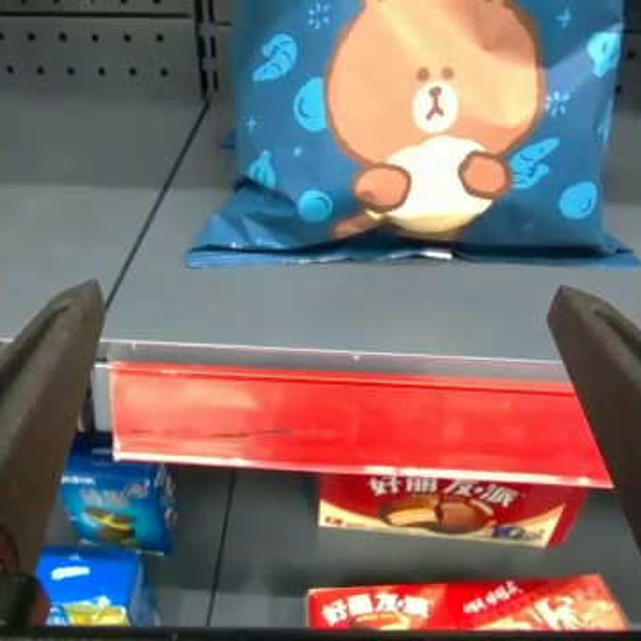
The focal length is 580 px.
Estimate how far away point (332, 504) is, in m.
0.627
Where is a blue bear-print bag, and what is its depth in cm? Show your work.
Pixel: (424, 105)
Opposite edges: (235, 133), (607, 131)
Span in pixels = sqrt((607 - 235)**2 + (133 - 131)**2) = 372 px
Physical span ~ 17.1 cm
Distance = focal length * physical span / span in pixels = 580 * 17.1 / 372 = 26.7 cm
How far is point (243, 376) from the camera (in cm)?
23.8
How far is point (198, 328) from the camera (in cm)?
24.9
